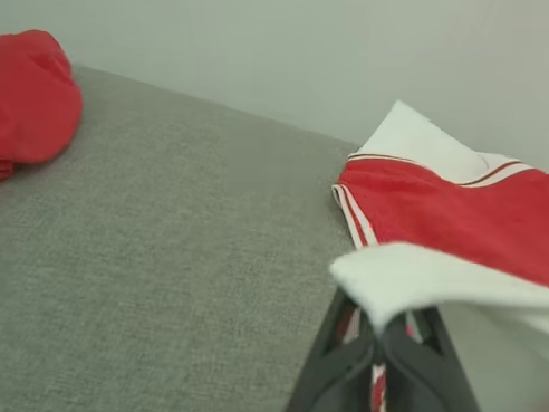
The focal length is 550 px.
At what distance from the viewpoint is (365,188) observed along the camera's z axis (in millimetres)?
346

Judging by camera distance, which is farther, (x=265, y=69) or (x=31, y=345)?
(x=265, y=69)

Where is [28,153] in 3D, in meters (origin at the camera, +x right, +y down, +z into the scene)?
(-0.117, -0.025, 0.286)

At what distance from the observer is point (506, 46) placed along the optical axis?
1.780 ft

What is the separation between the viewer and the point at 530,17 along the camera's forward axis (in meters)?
0.527

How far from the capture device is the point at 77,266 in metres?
0.243

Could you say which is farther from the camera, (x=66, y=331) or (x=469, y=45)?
(x=469, y=45)

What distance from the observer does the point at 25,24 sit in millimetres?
603

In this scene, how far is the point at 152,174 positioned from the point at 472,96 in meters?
0.392

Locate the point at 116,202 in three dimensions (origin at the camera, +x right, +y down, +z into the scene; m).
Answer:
(-0.077, -0.001, 0.286)

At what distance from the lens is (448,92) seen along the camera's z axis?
1.875ft

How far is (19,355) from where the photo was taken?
203mm

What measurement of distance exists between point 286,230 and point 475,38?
0.370 metres

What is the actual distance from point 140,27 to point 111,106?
0.778 feet

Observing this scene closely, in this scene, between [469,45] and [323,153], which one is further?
[469,45]

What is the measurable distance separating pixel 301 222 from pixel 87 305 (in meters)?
0.121

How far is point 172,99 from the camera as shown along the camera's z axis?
0.424m

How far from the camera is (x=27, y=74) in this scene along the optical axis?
0.334 metres

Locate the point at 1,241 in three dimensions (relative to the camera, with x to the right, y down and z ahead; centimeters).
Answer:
(-11.4, 1.6, 24.9)

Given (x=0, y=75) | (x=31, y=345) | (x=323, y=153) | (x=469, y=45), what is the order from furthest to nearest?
(x=469, y=45)
(x=323, y=153)
(x=0, y=75)
(x=31, y=345)

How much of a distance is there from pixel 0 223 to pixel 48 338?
73 mm

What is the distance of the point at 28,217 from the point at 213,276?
0.289ft

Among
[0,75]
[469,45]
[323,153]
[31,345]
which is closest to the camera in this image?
[31,345]
